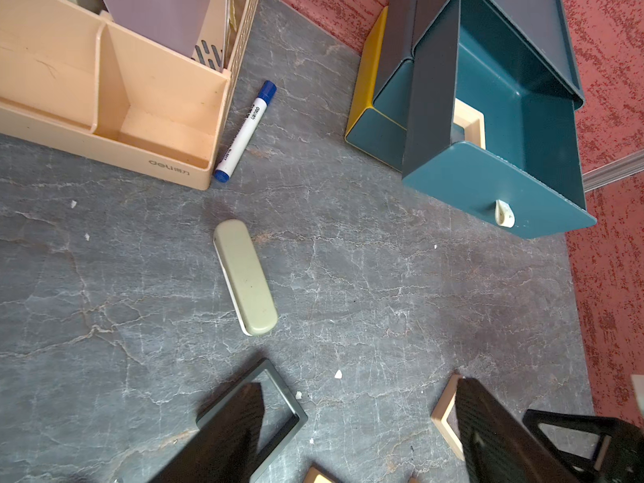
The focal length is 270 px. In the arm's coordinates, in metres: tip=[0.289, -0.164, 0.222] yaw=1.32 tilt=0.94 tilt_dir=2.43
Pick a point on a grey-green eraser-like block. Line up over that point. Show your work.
Grey-green eraser-like block: at (243, 274)
Going straight down, the gripper lands at: (247, 360)
Gap right in the picture ≈ -0.019 m
Gap up in the picture ≈ 0.071 m
Picture right, in the arm's axes = (cos(yaw), sin(yaw)) = (cos(1.32), sin(1.32)) = (0.248, 0.969)
Picture up, in the arm's axes = (-sin(yaw), cos(yaw)) = (-0.969, 0.248)
Move = gap right * picture right + gap up * picture up = -0.019 * (0.248, 0.969) + 0.071 * (-0.969, 0.248) = (-0.074, -0.001) m
Target = tip + move = (0.289, -0.164) + (-0.074, -0.001) = (0.215, -0.165) m
Length of the move = sqrt((-0.074)^2 + (-0.001)^2) = 0.074 m
Already lined up (within 0.02 m)? 0.074 >= 0.02, so no
